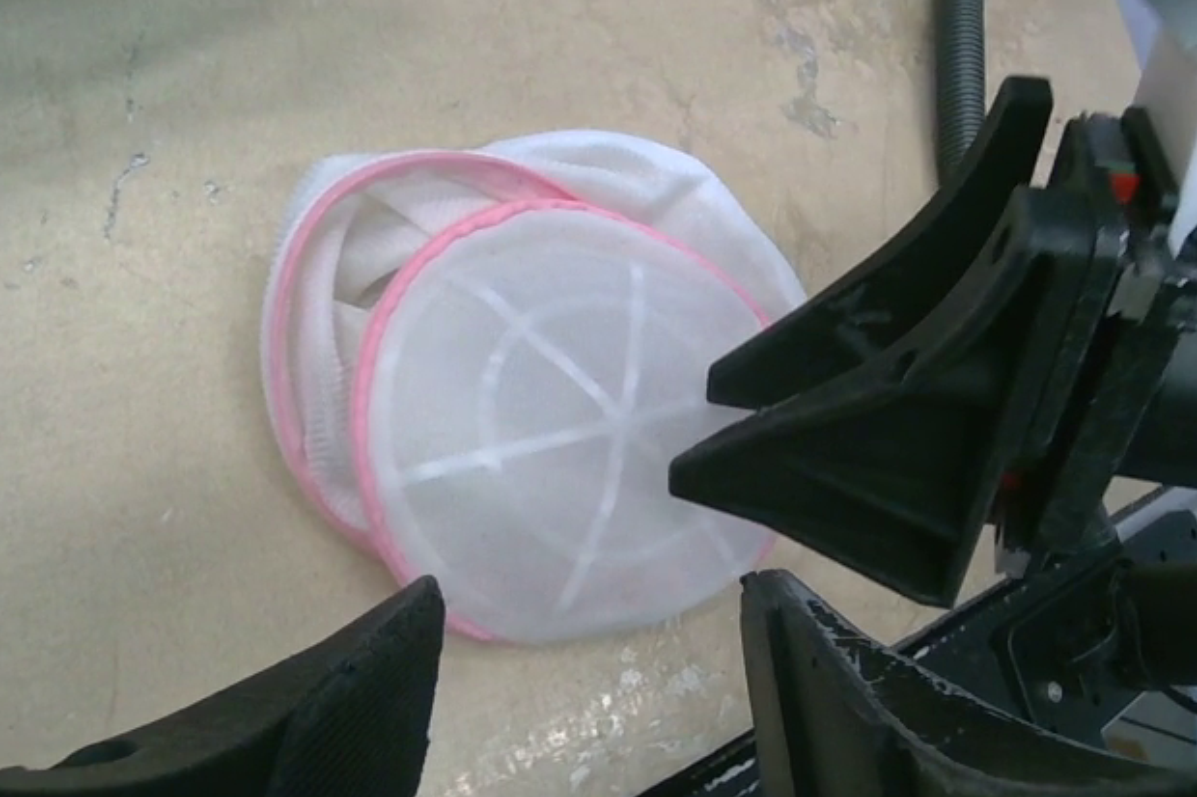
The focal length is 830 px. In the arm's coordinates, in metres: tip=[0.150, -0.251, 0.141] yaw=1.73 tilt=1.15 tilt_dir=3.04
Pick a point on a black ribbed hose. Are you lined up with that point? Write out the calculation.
Black ribbed hose: at (952, 29)
Where the gripper would land if lowered straight down: (408, 617)
Offset right in the image ≈ 0.255 m
Offset up in the image ≈ 0.308 m
Image right, in the arm's axes = (cos(yaw), sin(yaw)) = (cos(1.73), sin(1.73)) = (-0.159, 0.987)
Image up, in the arm's axes = (-sin(yaw), cos(yaw)) = (-0.987, -0.159)
Move = offset right * image right + offset up * image up = 0.255 * (-0.159, 0.987) + 0.308 * (-0.987, -0.159) = (-0.345, 0.203) m
Target = tip + move = (0.150, -0.251) + (-0.345, 0.203) = (-0.195, -0.048) m
Length of the move = sqrt((-0.345)^2 + 0.203^2) = 0.400 m
Lined up (within 0.02 m)? 0.400 >= 0.02, so no
